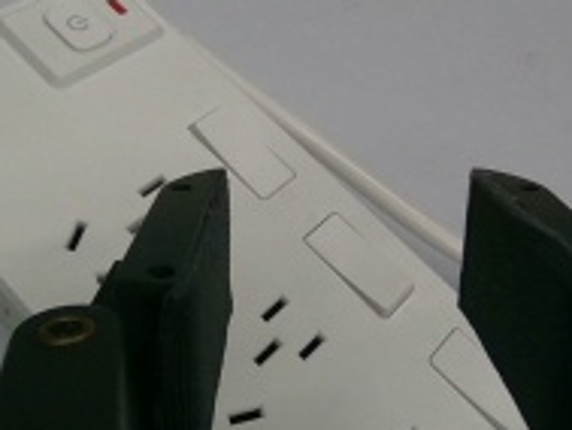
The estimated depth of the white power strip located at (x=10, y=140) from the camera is 16.7 centimeters.
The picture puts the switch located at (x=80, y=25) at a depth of 18.8 centimeters.
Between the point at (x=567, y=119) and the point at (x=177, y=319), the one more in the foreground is the point at (x=177, y=319).
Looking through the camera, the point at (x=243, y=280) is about 16.4 centimeters away.
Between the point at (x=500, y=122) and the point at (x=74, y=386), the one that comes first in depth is the point at (x=74, y=386).
